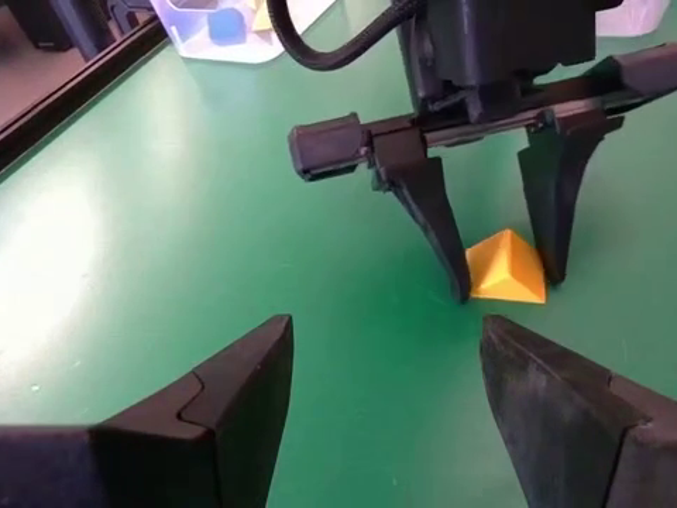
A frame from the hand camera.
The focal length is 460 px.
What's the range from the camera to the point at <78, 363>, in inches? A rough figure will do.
Looks like 10 in.

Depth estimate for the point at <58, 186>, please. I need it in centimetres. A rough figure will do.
It's 36 cm away.

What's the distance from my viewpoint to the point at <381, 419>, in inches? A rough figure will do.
Maybe 8 in.

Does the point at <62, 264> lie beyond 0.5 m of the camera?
no

